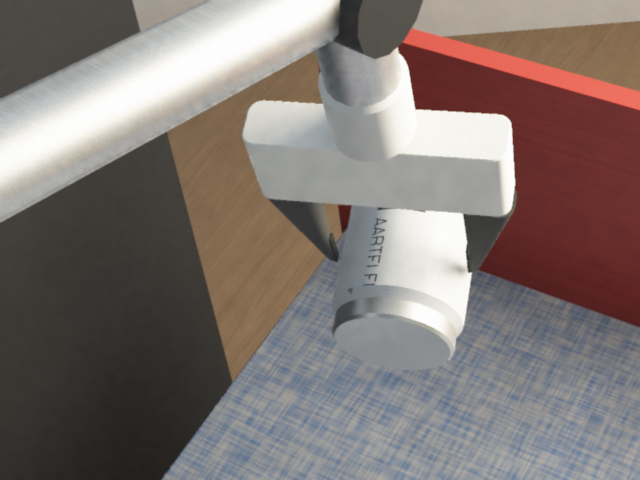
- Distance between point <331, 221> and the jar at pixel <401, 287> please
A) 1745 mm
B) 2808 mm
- A) 1745 mm
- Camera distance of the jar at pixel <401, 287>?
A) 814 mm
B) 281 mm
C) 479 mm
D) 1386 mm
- A) 814 mm
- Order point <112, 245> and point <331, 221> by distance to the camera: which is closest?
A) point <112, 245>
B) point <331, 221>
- A) point <112, 245>
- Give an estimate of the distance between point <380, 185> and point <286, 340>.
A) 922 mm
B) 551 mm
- B) 551 mm
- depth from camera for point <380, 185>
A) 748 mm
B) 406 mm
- A) 748 mm
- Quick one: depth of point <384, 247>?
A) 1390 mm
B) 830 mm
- B) 830 mm
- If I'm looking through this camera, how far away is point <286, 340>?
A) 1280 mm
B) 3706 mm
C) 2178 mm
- A) 1280 mm
